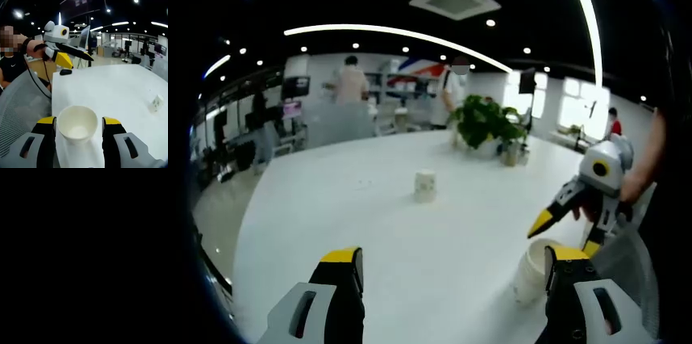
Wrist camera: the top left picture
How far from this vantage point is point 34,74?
27.8cm

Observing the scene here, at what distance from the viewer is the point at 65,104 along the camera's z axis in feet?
0.950

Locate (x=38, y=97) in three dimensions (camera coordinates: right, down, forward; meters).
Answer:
(-0.180, 0.052, 0.250)

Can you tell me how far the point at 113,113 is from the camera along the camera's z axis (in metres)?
0.245

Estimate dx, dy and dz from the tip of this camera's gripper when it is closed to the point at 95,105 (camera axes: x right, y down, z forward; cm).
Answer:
(4.5, 2.9, 15.6)

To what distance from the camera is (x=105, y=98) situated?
0.320 metres

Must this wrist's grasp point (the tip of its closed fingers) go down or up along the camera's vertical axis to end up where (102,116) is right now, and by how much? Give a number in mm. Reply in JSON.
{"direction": "down", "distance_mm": 56}

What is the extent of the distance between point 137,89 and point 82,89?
33.5cm

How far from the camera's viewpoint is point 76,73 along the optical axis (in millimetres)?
558

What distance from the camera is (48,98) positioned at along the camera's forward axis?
30.5 centimetres

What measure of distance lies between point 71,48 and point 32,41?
155mm

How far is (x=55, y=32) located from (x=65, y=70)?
0.385m

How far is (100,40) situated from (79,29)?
2.019m

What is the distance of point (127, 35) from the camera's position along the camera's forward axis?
4106 mm

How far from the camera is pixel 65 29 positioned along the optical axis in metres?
0.197

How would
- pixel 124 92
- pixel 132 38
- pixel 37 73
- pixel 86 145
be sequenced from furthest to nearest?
1. pixel 132 38
2. pixel 37 73
3. pixel 124 92
4. pixel 86 145

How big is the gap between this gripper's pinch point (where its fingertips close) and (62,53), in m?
0.133

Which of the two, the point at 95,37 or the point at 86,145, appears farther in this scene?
the point at 95,37

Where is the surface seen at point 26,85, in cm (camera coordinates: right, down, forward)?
(-21.9, 0.5, 21.9)

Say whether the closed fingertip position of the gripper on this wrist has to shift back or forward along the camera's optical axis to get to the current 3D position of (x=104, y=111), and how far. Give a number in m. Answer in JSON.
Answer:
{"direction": "forward", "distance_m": 0.131}

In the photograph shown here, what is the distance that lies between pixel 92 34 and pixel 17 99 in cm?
633.8

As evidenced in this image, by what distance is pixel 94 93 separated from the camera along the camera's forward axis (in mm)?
351

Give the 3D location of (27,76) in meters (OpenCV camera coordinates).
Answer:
(-0.234, -0.033, 0.241)

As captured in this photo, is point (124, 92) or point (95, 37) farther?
point (95, 37)

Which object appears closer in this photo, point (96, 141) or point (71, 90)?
point (96, 141)

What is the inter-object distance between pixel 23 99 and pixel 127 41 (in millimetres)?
5100

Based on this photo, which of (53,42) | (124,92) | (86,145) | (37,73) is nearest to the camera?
(86,145)
